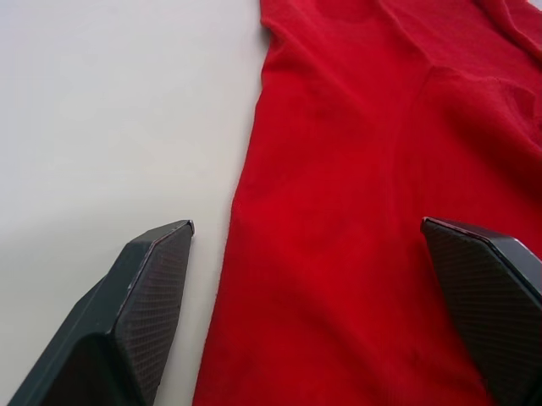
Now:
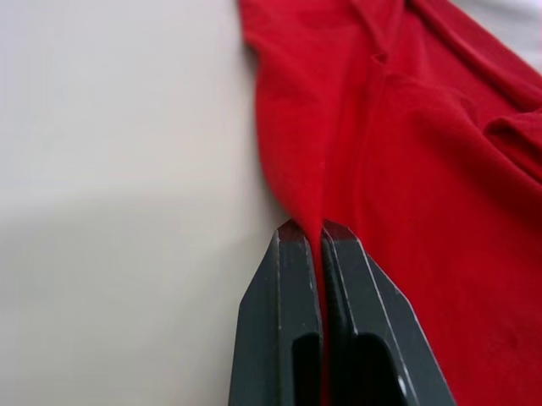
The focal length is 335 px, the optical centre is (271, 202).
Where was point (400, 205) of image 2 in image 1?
[452, 206]
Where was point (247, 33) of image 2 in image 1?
[270, 50]
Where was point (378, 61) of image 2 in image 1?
[401, 61]
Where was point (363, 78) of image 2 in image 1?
[391, 81]
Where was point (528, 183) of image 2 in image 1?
out of view
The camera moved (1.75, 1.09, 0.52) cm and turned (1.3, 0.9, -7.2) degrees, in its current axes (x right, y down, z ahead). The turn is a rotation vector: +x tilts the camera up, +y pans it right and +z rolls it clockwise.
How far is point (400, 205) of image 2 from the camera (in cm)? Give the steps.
Same point in image 1: (452, 206)
Lens distortion: small
With the camera's turn undone = (452, 206) rotated by (-1.3, -0.9, 7.2) degrees = (443, 236)
Shift in x = 443 − 400 = 43 px
Pixels from centre = 443 − 271 = 172 px
Depth = (focal length × move right − pixels from centre × move ahead) ÷ shift = (335 × 1.75 − 172 × 0.52) ÷ 43 = (586.25 − 89.44) ÷ 43 = 496.81 ÷ 43 = 11.6 cm
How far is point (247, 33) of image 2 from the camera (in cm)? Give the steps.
Same point in image 1: (270, 50)
Lens distortion: small
With the camera's turn undone = (270, 50) rotated by (-1.3, -0.9, 7.2) degrees = (283, 60)
Shift in x = 283 − 247 = 36 px
Pixels from centre = 283 − 271 = 12 px
Depth = (focal length × move right − pixels from centre × move ahead) ÷ shift = (335 × 1.75 − 12 × 0.52) ÷ 36 = (586.25 − 6.24) ÷ 36 = 580.01 ÷ 36 = 16.1 cm
